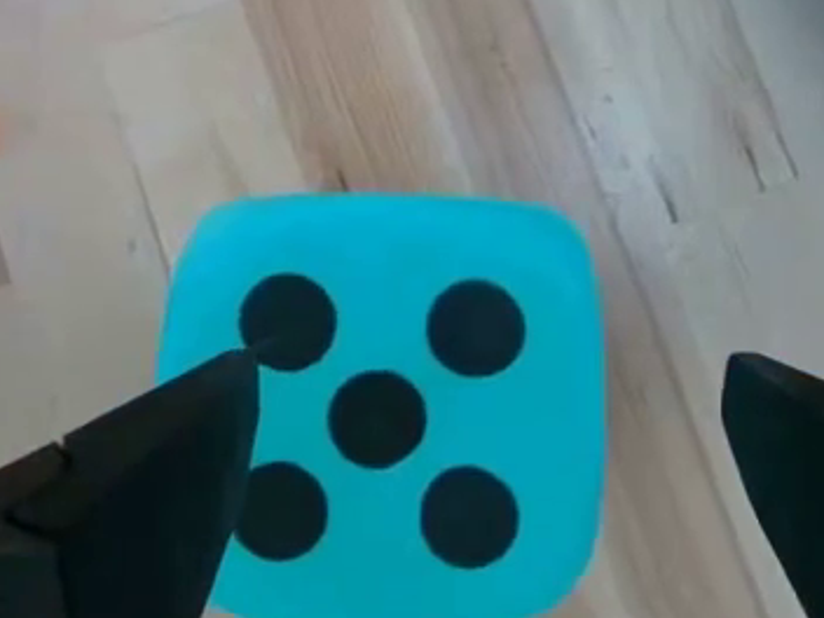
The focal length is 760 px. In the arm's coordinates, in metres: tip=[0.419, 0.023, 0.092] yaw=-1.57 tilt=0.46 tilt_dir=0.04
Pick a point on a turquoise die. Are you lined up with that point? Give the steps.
Turquoise die: pixel (378, 415)
Spot straight below the gripper: (486, 371)
Offset right in the picture ≈ -0.019 m
Offset up in the picture ≈ -0.008 m
Picture right, in the arm's axes = (cos(yaw), sin(yaw)) = (cos(-1.57), sin(-1.57)) = (0.001, -1.000)
Picture up, in the arm's axes = (-sin(yaw), cos(yaw)) = (1.000, 0.001)
Move = offset right · picture right + offset up · picture up = -0.019 · (0.001, -1.000) + (-0.008) · (1.000, 0.001) = (-0.008, 0.019) m
Goal = tip + move = (0.419, 0.023) + (-0.008, 0.019) = (0.411, 0.042) m
Length of the move = √((-0.008)² + 0.019²) = 0.021 m
Lined up (within 0.02 m)? 0.021 ≥ 0.02, so no
